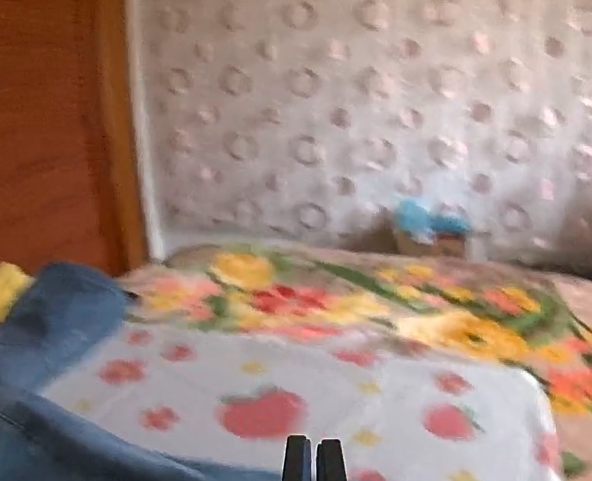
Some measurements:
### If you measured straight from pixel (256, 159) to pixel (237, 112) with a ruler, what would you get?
About 0.24 m, straight-line.

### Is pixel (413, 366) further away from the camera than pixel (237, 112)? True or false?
false

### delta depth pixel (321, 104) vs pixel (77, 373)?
Roughly 1.59 m.

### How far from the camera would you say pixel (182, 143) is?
I'd estimate 2.31 m.

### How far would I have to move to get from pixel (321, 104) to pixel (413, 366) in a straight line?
Approximately 1.77 m.

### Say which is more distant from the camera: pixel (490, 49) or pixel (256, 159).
I'd go with pixel (256, 159).

